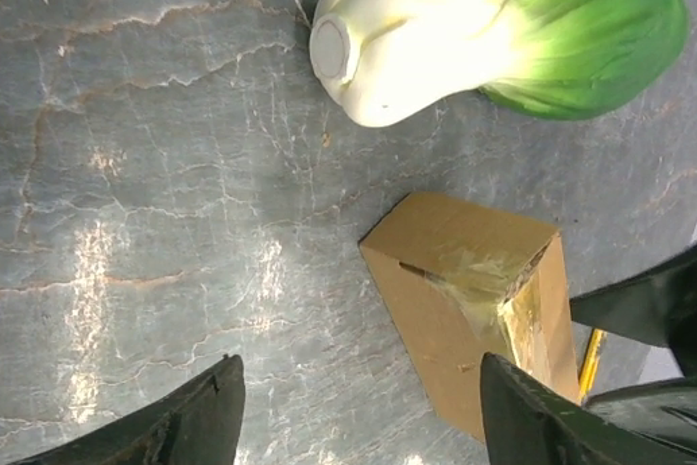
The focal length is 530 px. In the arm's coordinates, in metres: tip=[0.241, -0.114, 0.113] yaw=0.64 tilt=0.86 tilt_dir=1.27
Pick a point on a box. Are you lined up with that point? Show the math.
Box: pixel (469, 275)
Going straight down, the gripper lands at: (186, 274)
Error right in the picture ~ 0.100 m
Error up in the picture ~ -0.007 m
Picture right, in the arm's axes = (cos(yaw), sin(yaw)) = (cos(0.64), sin(0.64)) = (0.802, 0.597)
Picture up, in the arm's axes = (-sin(yaw), cos(yaw)) = (-0.597, 0.802)
Move = error right * picture right + error up * picture up = 0.100 * (0.802, 0.597) + (-0.007) * (-0.597, 0.802) = (0.084, 0.054) m
Target = tip + move = (0.241, -0.114) + (0.084, 0.054) = (0.325, -0.060) m
Length of the move = sqrt(0.084**2 + 0.054**2) = 0.100 m
Lined up (within 0.02 m)? 0.100 >= 0.02, so no
